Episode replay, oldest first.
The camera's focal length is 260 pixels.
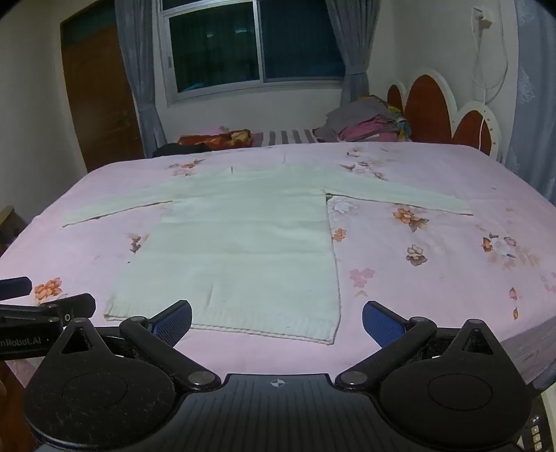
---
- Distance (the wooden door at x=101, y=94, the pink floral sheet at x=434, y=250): 112.7 inches
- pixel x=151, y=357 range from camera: 2.5 inches
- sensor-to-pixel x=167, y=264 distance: 16.7 inches
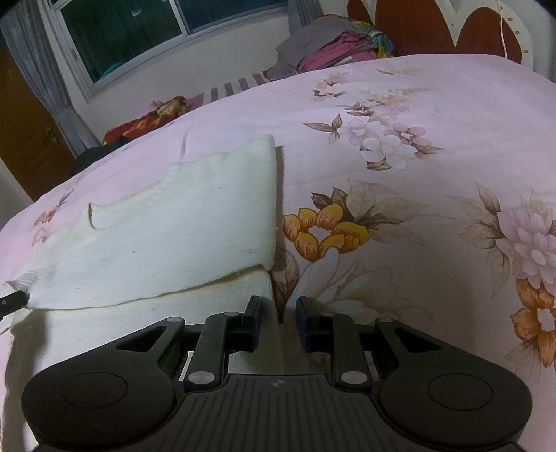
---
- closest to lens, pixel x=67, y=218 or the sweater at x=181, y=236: the sweater at x=181, y=236
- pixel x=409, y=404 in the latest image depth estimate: 1.7 inches
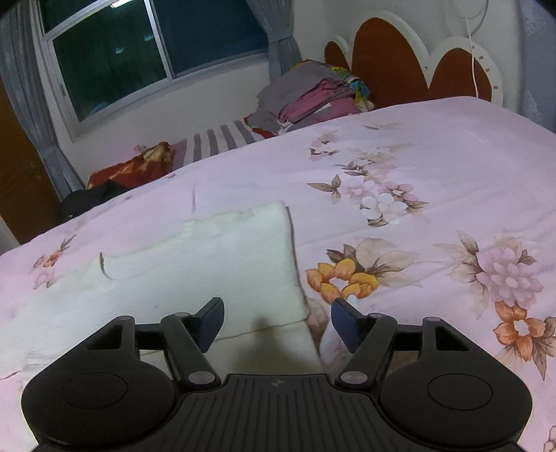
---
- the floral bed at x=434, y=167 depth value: 13.0 inches
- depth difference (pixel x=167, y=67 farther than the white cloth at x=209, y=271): 44.8 inches
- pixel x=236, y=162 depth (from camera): 17.9 inches
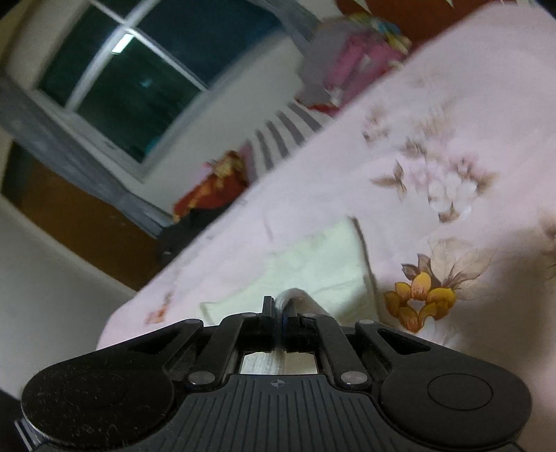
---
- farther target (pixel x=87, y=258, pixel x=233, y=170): pixel x=87, y=258
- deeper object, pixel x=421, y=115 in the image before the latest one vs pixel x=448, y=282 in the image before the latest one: pixel x=421, y=115 in the image before the latest one
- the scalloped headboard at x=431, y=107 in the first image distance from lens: 51.2 inches
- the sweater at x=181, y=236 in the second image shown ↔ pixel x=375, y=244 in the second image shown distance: 6.2 inches
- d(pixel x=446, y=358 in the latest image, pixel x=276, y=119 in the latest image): 68.8 inches
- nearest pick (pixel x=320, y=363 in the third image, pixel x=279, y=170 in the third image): pixel x=320, y=363 in the third image
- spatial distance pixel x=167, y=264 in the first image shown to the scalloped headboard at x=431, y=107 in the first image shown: 68.1 inches
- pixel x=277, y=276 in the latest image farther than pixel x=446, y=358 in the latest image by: 11.0 inches
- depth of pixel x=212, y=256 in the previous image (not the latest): 11.0 inches
